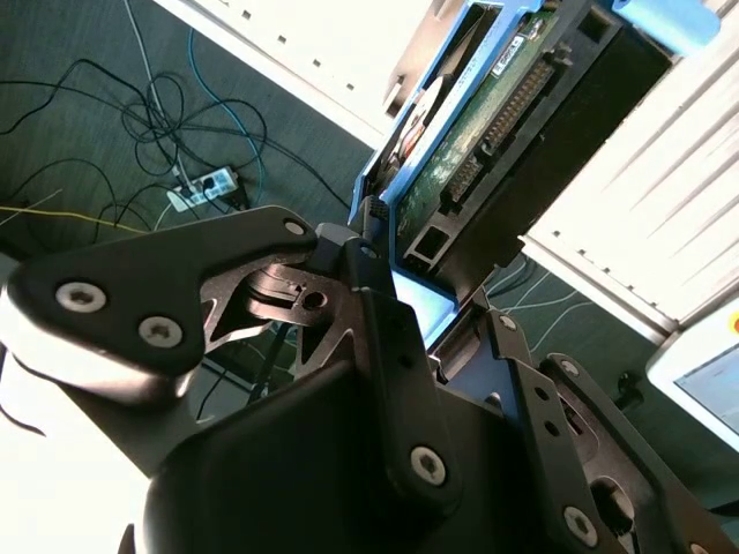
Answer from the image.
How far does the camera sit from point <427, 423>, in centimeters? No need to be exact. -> 8 centimeters
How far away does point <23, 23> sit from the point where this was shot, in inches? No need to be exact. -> 50 inches
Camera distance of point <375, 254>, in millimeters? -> 123 millimeters
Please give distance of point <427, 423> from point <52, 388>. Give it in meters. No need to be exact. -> 0.06 meters
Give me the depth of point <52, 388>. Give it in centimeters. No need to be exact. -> 6 centimeters
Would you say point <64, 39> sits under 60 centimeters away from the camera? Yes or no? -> no
